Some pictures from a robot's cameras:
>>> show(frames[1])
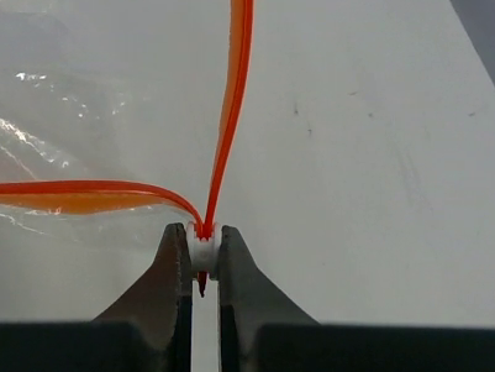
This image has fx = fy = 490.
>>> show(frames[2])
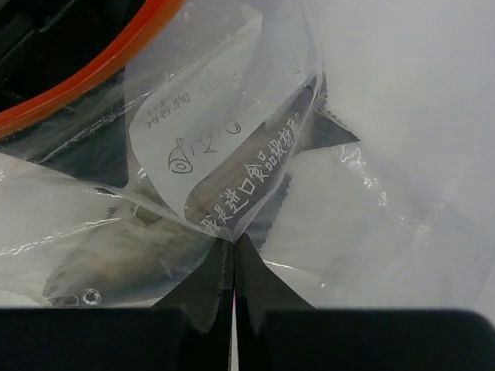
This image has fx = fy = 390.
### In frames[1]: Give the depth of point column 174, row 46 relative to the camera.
~330mm

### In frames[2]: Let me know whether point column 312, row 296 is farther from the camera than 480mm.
no

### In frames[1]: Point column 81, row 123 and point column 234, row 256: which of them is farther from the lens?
point column 81, row 123

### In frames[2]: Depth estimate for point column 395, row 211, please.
~285mm

